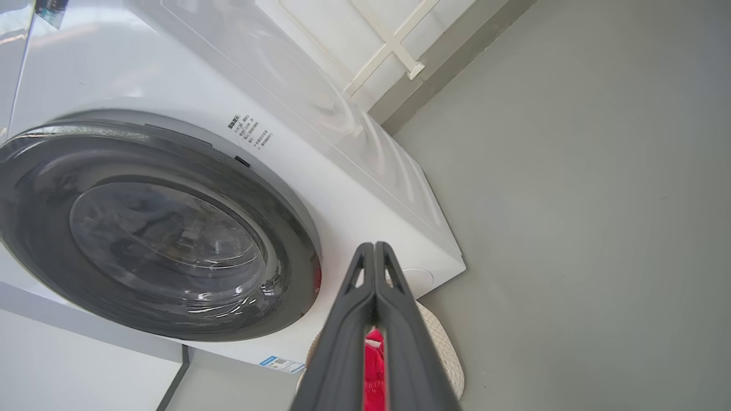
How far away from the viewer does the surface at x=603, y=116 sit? From the lens, the surface at x=603, y=116 is about 46.9 cm away.
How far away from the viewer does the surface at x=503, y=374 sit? From the lens, the surface at x=503, y=374 is about 39.4 cm away.
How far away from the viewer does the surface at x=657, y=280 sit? From the lens, the surface at x=657, y=280 is about 31.3 cm away.
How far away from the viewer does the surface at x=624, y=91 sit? From the lens, the surface at x=624, y=91 is about 46.1 cm away.
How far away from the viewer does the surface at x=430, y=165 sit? From the lens, the surface at x=430, y=165 is about 79.1 cm away.
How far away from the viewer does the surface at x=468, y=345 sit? From the lens, the surface at x=468, y=345 is about 45.8 cm away.
